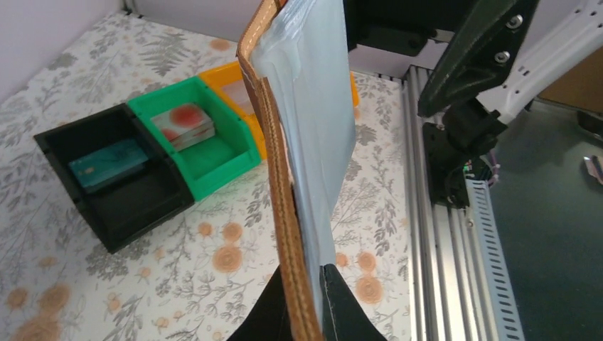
Operator: Where along the depth axis is point column 90, row 219, counting from the camera? Report lengths in inches. Round it.
Robot: 14
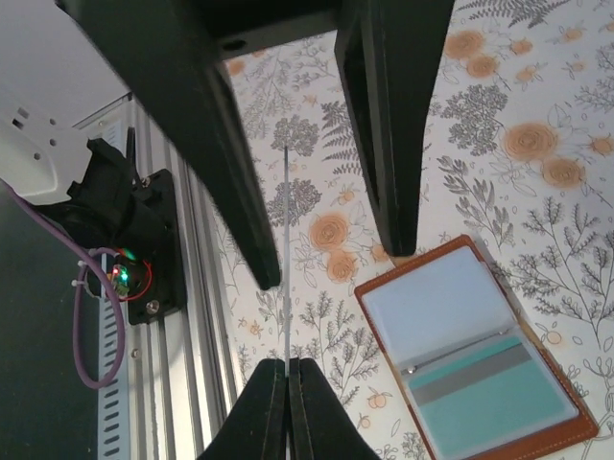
Operator: Where along the depth axis is point column 449, row 220, counting from the camera? Report lengths in inches. Round it.
Robot: 14
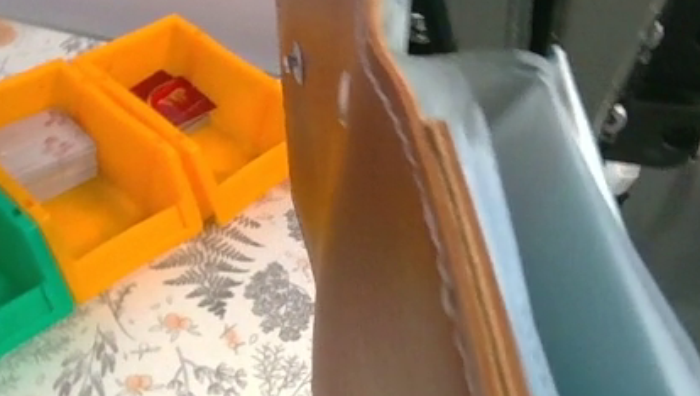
Operator: Where along the depth axis is point column 259, row 141, counting from the camera? Report lengths in inches. Round it.
Robot: 26
